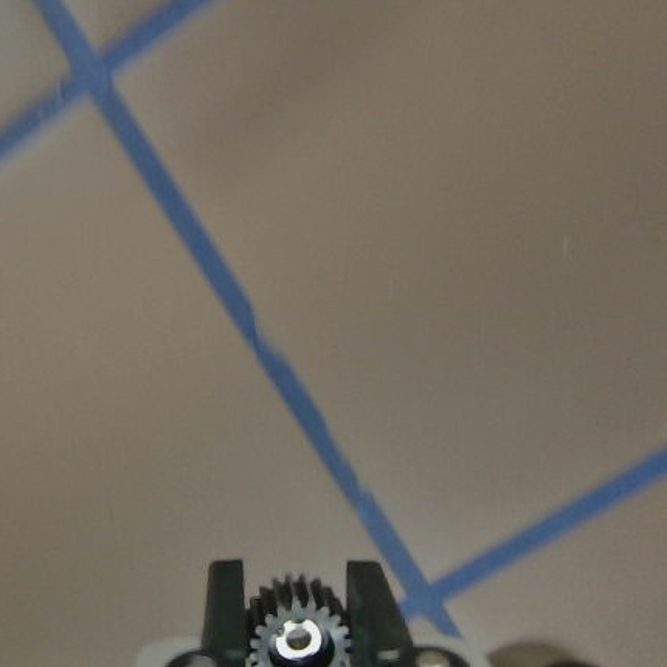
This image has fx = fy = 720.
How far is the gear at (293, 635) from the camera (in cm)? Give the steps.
Physical span ≈ 1.7 cm
Endpoints: (252, 635), (348, 635)
Apparent span = 348 - 252 = 96 px
Distance = focal length * physical span / apparent span = 720 * 1.7 / 96 = 12.8 cm
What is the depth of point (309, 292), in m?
0.28
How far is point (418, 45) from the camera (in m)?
0.26
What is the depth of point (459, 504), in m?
0.29
